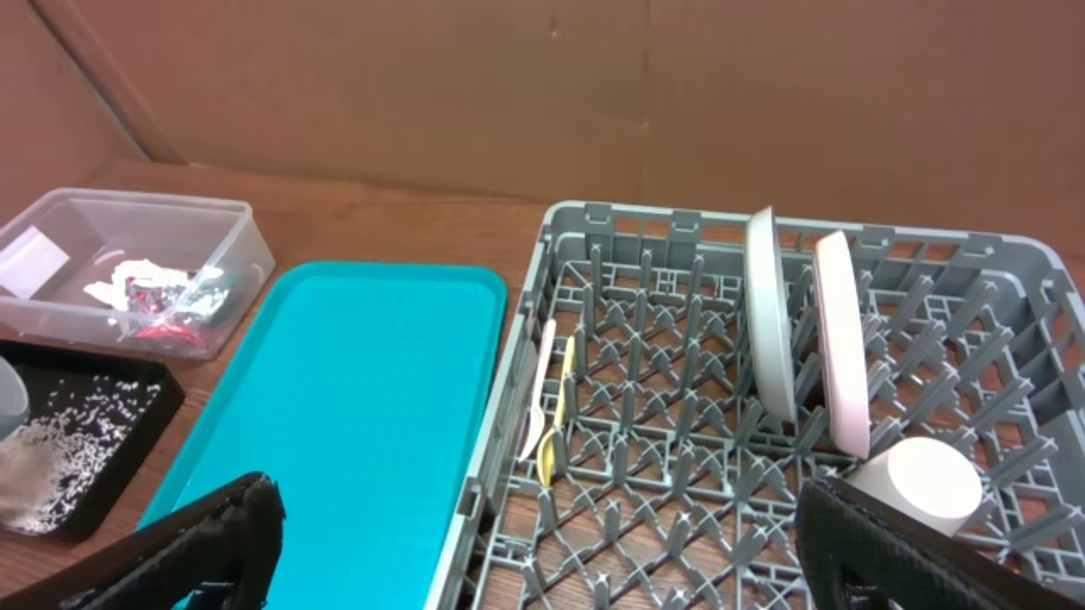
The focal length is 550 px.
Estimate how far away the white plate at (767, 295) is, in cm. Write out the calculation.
Real size: about 15.8 cm
Edge pixels: (754, 214), (781, 418)
Apparent size = sqrt((781 - 754)^2 + (418 - 214)^2) = 206 px
Distance from the camera = focal length * real size / apparent size = 550 * 15.8 / 206 = 42.2 cm
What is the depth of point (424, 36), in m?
0.633
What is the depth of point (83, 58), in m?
0.819
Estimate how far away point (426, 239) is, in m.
0.742
